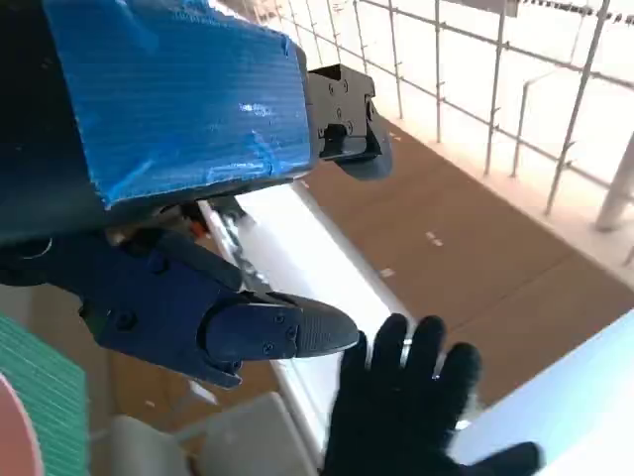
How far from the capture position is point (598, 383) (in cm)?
93.9

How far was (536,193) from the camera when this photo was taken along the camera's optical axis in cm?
256.3

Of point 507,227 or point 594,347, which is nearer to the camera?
point 594,347

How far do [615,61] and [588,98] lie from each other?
0.710ft

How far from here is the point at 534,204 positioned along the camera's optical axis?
2.518m

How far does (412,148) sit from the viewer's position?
2.592m

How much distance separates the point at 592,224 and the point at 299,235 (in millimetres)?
1827

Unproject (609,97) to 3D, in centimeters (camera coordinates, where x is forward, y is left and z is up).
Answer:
(213.0, -162.8, 79.0)

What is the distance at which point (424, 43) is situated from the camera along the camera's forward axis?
3.080 metres

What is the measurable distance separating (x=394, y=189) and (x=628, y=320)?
60.04 inches

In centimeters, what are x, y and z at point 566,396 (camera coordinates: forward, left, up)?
(94.1, -61.3, -38.1)

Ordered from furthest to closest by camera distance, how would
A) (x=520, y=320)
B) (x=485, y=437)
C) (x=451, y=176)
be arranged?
(x=451, y=176), (x=520, y=320), (x=485, y=437)

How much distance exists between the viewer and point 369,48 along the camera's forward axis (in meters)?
3.689

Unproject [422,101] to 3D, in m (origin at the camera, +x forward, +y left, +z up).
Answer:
(3.282, -0.904, 1.176)

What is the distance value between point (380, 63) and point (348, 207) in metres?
1.919

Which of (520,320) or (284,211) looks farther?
(284,211)

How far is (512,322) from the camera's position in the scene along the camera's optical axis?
166.6cm

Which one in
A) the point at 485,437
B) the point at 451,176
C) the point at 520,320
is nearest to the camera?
the point at 485,437

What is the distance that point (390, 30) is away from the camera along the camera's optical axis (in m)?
3.354

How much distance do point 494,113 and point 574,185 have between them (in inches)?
28.60

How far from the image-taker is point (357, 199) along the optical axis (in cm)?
245.3

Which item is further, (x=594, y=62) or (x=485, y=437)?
(x=594, y=62)

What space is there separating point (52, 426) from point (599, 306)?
6.177ft
